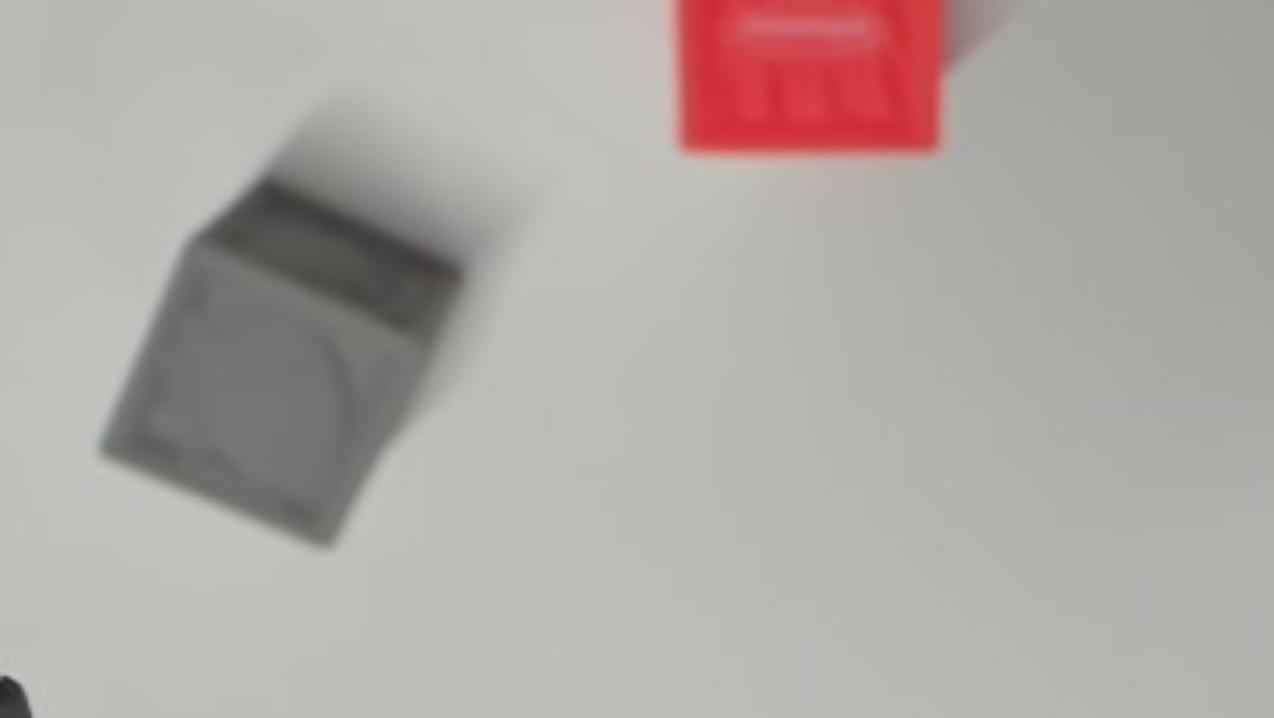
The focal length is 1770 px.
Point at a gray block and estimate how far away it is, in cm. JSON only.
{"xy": [285, 351], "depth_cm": 37.8}
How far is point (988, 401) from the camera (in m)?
0.434
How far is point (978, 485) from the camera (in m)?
0.441
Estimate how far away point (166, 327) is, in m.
0.376
